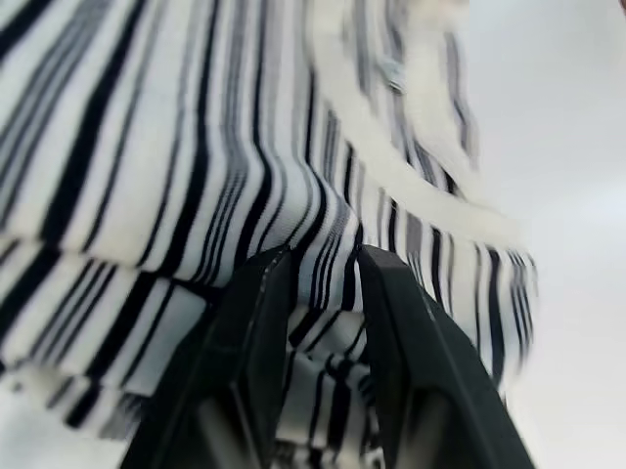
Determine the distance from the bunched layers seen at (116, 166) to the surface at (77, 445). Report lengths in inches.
I'd say 2.7 inches.
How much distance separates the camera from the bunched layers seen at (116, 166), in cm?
7.7 centimeters from the camera.
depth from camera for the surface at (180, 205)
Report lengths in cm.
The surface at (180, 205) sits about 8.3 centimeters away.
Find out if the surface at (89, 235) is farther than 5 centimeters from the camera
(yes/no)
yes
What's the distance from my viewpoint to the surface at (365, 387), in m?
I'd say 0.094 meters.
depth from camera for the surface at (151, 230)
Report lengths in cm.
7.8 centimeters.
